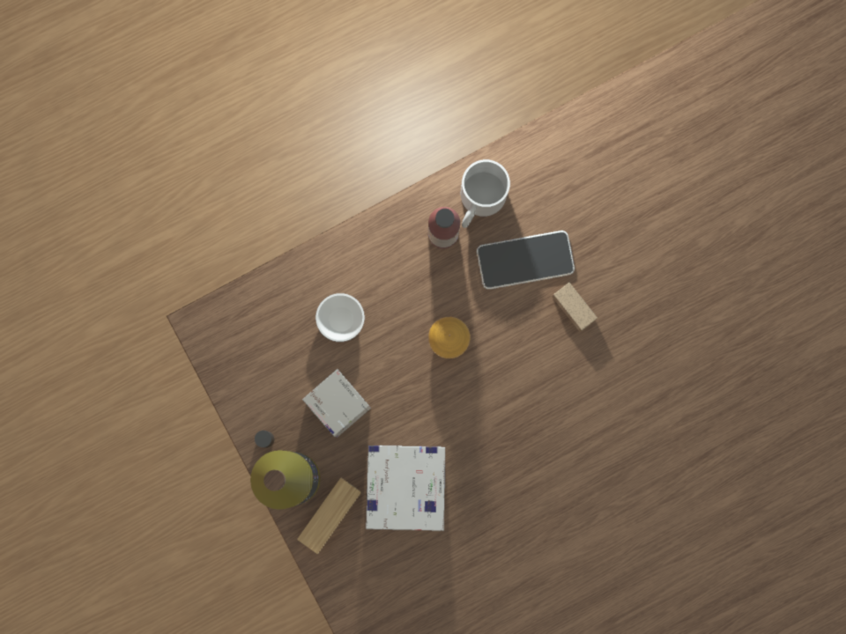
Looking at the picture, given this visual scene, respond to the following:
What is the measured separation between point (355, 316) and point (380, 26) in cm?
93.6

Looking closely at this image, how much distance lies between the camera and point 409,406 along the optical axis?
89.15 inches

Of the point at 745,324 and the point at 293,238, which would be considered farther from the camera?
the point at 293,238

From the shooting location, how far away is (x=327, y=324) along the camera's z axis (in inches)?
89.45

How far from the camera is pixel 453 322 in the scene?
2223mm

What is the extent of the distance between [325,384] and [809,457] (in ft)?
2.684

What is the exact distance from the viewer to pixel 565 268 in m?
2.283

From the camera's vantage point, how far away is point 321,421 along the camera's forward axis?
2.178 metres

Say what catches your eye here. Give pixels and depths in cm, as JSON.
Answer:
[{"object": "phone", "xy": [525, 260], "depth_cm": 228.4}, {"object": "mug", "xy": [484, 189], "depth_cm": 230.2}]

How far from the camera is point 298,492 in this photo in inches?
78.76

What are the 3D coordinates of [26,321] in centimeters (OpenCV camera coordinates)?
(-84.8, 1.0, 288.4)

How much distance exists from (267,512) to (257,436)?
2.186ft

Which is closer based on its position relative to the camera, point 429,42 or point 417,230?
point 417,230

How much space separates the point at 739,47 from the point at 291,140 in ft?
3.376

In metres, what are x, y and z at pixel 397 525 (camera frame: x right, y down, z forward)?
(-0.042, 0.335, 2.163)

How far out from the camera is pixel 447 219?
214.9 centimetres

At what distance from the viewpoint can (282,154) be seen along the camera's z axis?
2926 millimetres

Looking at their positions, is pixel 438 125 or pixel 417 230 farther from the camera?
pixel 438 125
